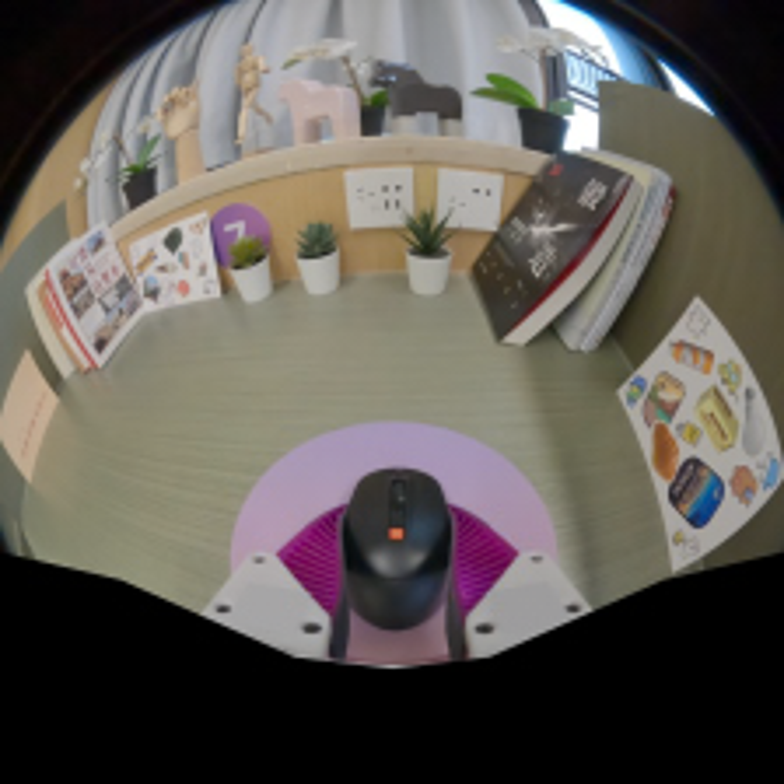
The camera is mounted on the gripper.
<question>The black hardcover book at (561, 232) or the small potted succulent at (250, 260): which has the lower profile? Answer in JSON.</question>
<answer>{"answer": "small potted succulent"}</answer>
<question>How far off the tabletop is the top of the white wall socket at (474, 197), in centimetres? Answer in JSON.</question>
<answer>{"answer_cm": 15.4}</answer>
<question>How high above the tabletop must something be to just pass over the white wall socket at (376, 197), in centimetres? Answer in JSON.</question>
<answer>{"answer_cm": 15.5}</answer>
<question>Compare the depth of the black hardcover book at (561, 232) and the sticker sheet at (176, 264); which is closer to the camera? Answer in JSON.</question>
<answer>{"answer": "black hardcover book"}</answer>
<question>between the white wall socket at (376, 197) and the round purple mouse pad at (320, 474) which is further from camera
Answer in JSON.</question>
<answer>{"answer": "white wall socket"}</answer>
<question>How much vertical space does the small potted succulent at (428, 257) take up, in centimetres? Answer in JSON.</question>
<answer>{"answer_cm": 9.4}</answer>
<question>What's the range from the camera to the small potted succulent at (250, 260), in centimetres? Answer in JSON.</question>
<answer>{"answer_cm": 37.5}</answer>
